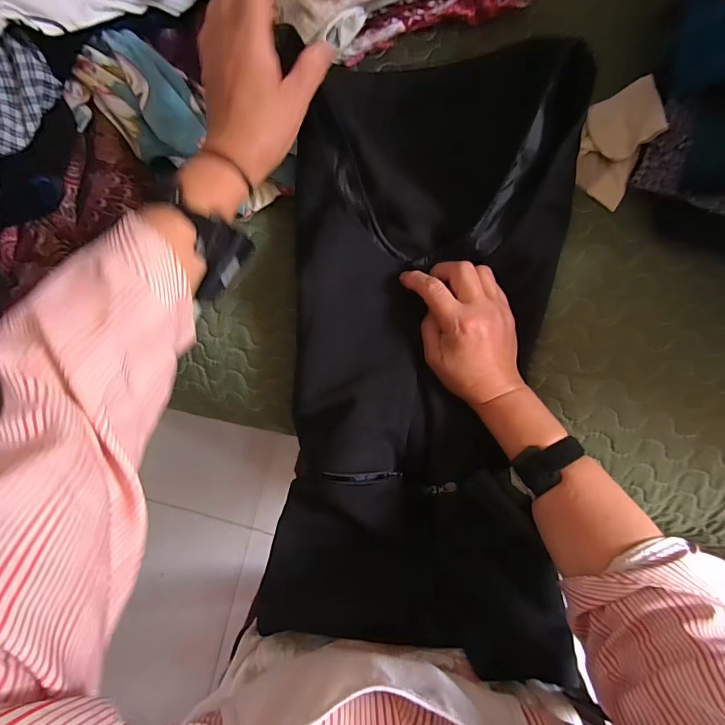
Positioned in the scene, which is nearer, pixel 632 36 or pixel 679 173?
pixel 679 173

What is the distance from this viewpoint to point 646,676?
25.1 cm

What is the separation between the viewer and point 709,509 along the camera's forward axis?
402mm

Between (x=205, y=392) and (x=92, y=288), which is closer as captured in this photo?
(x=92, y=288)

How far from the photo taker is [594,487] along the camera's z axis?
1.099 ft

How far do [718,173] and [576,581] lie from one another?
339 millimetres

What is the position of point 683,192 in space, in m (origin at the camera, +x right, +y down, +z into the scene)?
(0.275, -0.145, 0.362)

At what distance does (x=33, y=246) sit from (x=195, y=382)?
7.94 inches

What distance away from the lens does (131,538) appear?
25.3 cm

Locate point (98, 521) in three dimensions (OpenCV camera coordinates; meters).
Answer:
(-0.128, 0.077, 0.206)

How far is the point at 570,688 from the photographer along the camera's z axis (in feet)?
1.175

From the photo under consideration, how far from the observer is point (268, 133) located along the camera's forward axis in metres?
0.321

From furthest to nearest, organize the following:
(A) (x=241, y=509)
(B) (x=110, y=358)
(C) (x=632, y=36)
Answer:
1. (A) (x=241, y=509)
2. (C) (x=632, y=36)
3. (B) (x=110, y=358)

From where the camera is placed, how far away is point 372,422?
39.5cm

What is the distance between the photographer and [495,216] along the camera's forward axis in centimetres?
38.7

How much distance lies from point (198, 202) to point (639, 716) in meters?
0.421

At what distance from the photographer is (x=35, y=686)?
147mm

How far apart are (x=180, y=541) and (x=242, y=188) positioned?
869 millimetres

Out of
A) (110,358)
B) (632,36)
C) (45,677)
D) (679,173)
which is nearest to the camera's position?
(45,677)

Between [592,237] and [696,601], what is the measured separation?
298 mm

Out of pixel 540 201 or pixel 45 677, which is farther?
pixel 540 201

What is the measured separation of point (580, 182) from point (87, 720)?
1.599 ft

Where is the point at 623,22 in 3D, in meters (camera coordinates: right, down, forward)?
(0.257, -0.335, 0.416)
